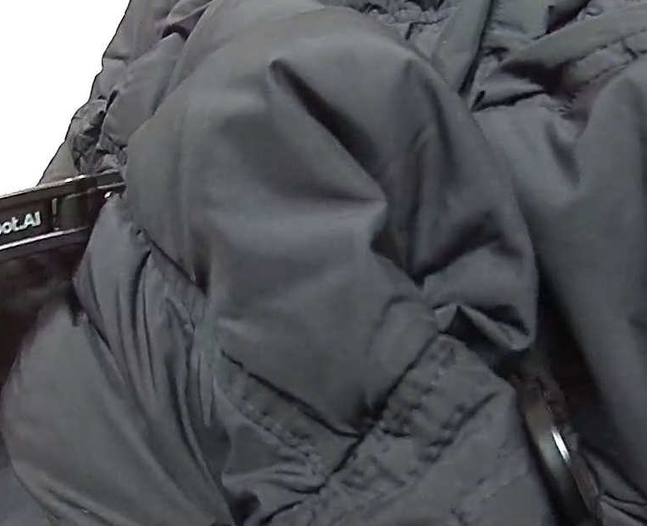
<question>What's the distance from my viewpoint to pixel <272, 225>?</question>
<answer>Looks like 7.9 centimeters.</answer>
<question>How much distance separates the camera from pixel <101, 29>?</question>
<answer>The depth is 45.6 centimeters.</answer>
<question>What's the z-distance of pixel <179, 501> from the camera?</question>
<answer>Close to 10.9 centimeters.</answer>
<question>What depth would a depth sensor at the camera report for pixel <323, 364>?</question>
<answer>7.4 centimeters from the camera.</answer>
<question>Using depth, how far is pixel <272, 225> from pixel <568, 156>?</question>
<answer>Estimated: 5.3 centimeters.</answer>
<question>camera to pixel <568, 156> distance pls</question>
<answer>It's about 8.7 centimeters away.</answer>
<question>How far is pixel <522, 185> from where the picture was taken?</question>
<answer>9.0 centimeters or so.</answer>
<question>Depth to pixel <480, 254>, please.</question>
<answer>8.5 centimeters from the camera.</answer>
